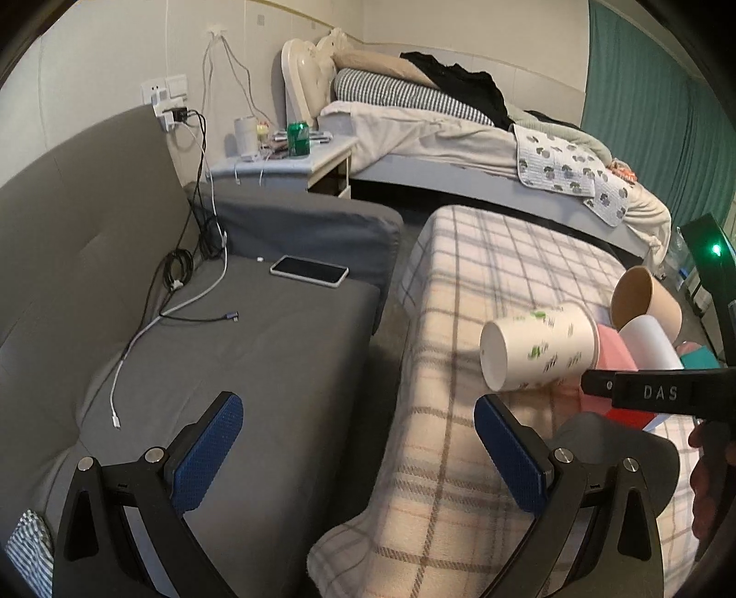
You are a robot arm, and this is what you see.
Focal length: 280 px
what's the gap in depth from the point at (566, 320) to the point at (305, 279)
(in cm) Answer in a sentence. From the camera, the point at (305, 279) is more distant than the point at (566, 320) by 41.9 centimeters.
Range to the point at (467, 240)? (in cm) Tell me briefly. The point at (467, 240) is at a depth of 35.3 centimeters.
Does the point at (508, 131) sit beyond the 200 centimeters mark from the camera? No
